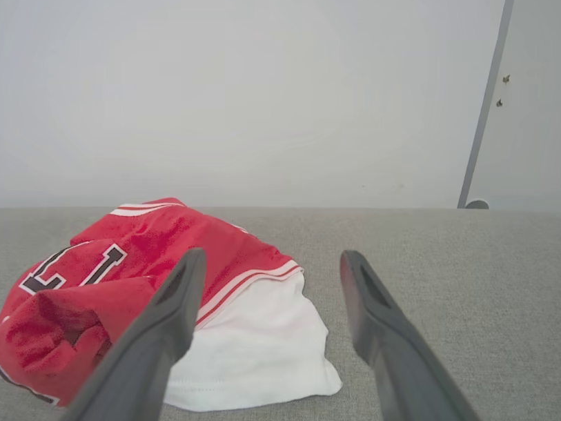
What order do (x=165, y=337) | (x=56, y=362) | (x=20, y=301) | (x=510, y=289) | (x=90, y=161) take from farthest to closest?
(x=90, y=161), (x=510, y=289), (x=20, y=301), (x=56, y=362), (x=165, y=337)

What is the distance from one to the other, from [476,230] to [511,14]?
0.353 meters

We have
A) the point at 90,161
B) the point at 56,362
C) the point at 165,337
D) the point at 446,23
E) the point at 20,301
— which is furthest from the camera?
the point at 90,161

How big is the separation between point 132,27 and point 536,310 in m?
0.616

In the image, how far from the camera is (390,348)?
0.241 feet

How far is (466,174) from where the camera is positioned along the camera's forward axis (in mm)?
596

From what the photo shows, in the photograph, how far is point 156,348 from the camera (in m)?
0.072

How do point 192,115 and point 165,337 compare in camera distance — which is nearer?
point 165,337

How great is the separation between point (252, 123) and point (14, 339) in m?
0.470

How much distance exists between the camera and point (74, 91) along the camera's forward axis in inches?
22.74

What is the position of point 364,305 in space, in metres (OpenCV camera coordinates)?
(0.021, 0.024, 0.085)

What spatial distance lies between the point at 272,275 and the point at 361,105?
14.37 inches

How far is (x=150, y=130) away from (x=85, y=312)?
1.545 ft

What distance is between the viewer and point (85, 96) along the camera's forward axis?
58.0 cm

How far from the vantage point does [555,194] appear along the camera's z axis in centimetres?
63.5

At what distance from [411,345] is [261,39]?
20.99 inches

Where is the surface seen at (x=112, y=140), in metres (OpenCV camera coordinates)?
(-0.304, -0.127, 0.611)

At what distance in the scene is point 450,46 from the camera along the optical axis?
1.658 ft

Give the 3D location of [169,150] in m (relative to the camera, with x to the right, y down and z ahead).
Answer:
(-0.200, -0.108, 0.612)

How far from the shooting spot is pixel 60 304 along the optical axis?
0.586 feet

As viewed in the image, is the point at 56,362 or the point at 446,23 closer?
the point at 56,362

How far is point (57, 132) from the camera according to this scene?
612mm
